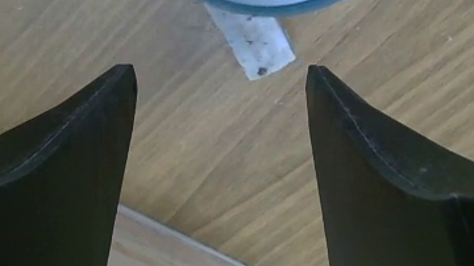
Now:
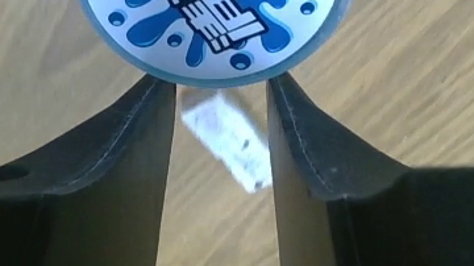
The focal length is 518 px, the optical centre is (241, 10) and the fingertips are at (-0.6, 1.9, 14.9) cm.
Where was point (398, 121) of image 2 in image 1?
[445, 13]
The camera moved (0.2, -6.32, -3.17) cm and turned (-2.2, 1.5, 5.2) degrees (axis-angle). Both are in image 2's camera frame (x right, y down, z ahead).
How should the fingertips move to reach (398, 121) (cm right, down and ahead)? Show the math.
In image 1: (445, 13)
Lens distortion: small
Without the rotation = (445, 13) rotated by (2.2, -1.5, -5.2) degrees = (428, -25)
Parallax in y = -25 - 121 = -146 px
Pixels from centre = -25 - 10 = -35 px
Depth = (focal length × move down - pixels from centre × move ahead) / parallax = (518 × (-6.32) - (-35) × (-3.17)) / (-146) = (-3273.76 - 110.95) / (-146) = -3384.71 / (-146) = 23.2 cm
Right of the camera = (x - centre x) × depth / focal length = (398 - 241) × 23.2 / 518 = 7.0 cm
Down from the camera = (y - centre y) × depth / focal length = (121 - 10) × 23.2 / 518 = 5.0 cm
Offset = (right, down, depth) - fingertips = (7.0, 5.0, 23.2) - (-0.6, 1.9, 14.9) = (7.6, 3.1, 8.3) cm
Would the fingertips close on that exact spot? no
